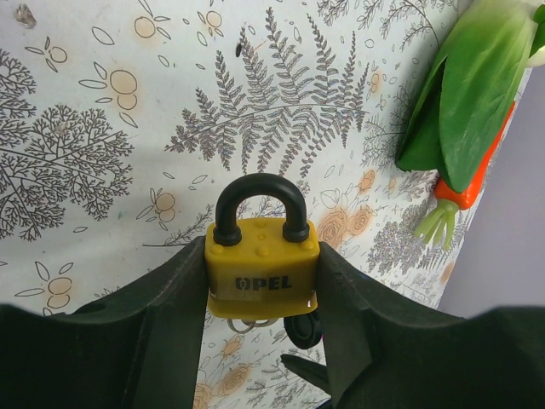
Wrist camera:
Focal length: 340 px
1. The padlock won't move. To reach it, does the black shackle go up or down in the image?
down
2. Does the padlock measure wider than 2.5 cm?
yes
